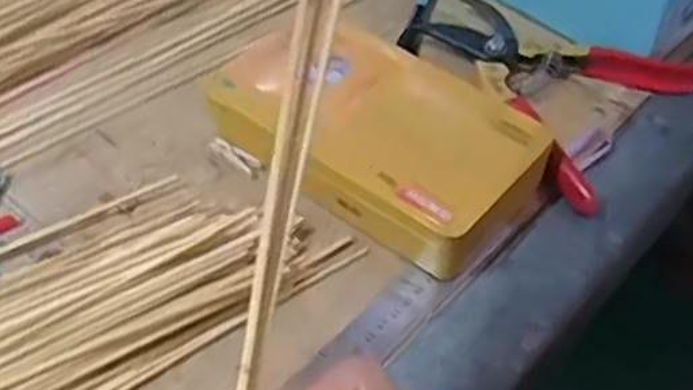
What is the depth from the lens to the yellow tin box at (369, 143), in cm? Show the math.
Edges: (246, 48), (514, 217)
True span parallel to the image plane ≈ 18.5 cm
Apparent span = √((514 − 246)² + (217 − 48)²) = 317 px
Focal length ≈ 760 px
Depth = focal length × true span / apparent span = 760 × 18.5 / 317 = 44.4 cm
